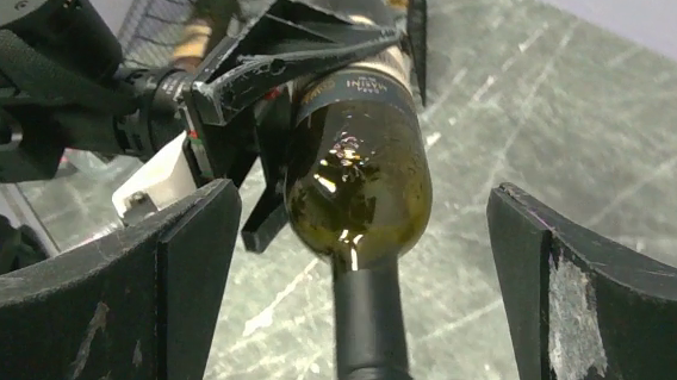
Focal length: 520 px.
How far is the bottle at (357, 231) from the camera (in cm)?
24.6
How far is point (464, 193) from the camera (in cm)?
60.9
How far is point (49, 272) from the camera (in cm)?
8.1
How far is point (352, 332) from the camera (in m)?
0.199
